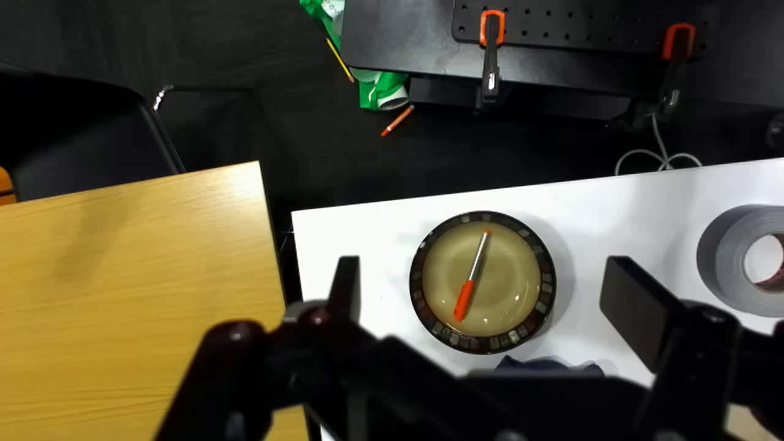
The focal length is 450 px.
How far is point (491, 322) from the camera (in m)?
0.658
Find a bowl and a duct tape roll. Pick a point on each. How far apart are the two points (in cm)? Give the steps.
Bowl: pixel (511, 275), depth ≈ 66.0 cm
Duct tape roll: pixel (732, 263), depth ≈ 58.2 cm
Offset in the image plane ≈ 26.6 cm
Depth offset = 66.0 - 58.2 = 7.8 cm
Total distance = √(offset in the image plane² + depth offset²) = √(26.6² + 7.8²) = 27.7 cm
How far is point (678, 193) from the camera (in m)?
0.633
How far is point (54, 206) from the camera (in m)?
0.725
